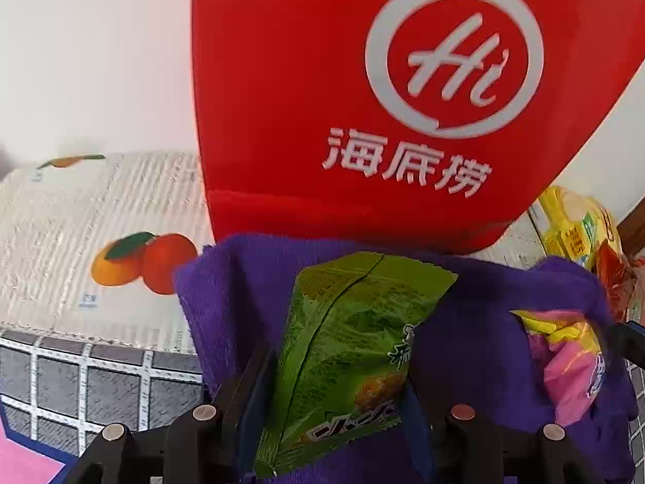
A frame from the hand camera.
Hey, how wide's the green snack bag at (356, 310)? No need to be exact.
0.04 meters

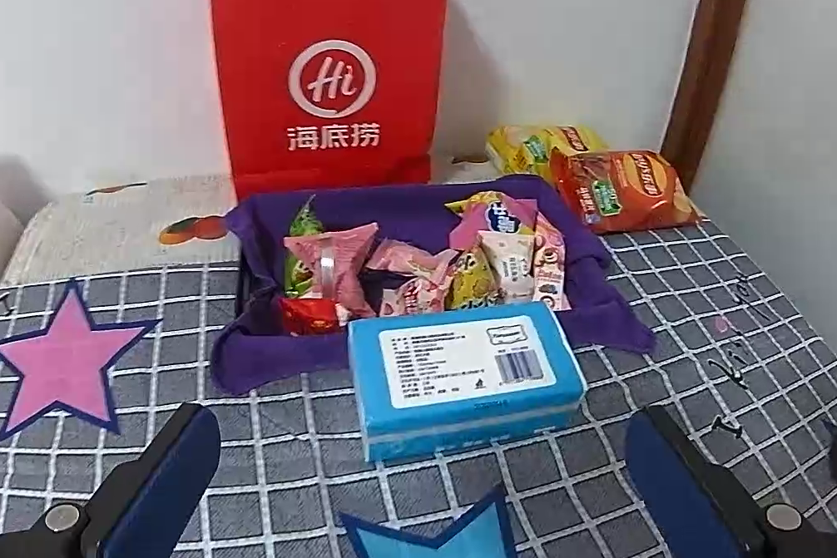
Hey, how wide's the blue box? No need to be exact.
0.10 meters

